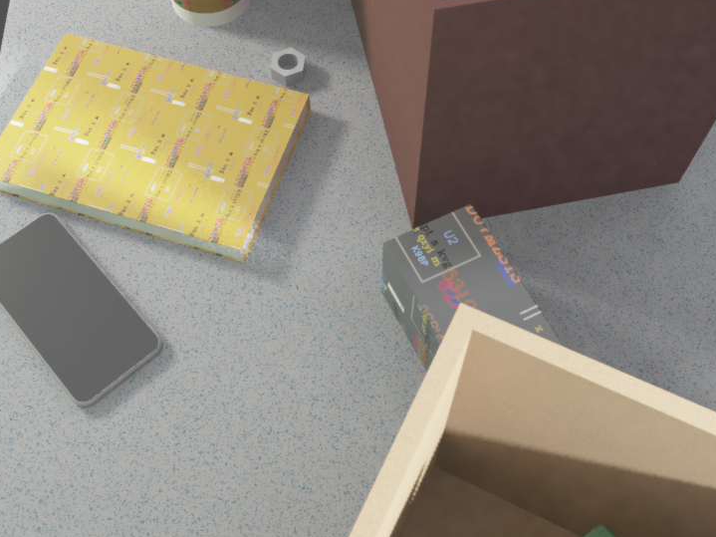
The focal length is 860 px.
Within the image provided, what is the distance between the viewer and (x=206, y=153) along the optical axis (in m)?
0.623

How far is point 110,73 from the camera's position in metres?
0.658

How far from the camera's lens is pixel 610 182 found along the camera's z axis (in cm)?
61.2

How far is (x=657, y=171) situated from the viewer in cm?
61.1

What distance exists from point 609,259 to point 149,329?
0.321 metres

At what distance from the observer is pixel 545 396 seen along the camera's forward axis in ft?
1.197

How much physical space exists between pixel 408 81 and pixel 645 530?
0.938 ft

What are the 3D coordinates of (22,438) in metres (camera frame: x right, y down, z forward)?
(-0.215, 0.109, 0.548)

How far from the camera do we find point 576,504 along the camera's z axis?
469 millimetres

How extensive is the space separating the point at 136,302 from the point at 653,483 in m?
0.357

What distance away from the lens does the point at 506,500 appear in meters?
0.525

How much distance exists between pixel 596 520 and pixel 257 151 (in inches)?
13.25

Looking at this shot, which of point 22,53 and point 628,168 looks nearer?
point 628,168

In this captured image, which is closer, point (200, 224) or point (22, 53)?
point (200, 224)

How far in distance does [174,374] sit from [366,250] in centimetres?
15.8

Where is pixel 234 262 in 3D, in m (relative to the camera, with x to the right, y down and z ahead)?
(-0.087, -0.004, 0.605)

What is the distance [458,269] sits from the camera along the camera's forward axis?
1.707ft

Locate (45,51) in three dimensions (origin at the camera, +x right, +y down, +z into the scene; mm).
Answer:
(-255, -177, 695)

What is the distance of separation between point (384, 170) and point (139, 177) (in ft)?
0.587

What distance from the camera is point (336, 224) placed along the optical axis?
2.029 ft
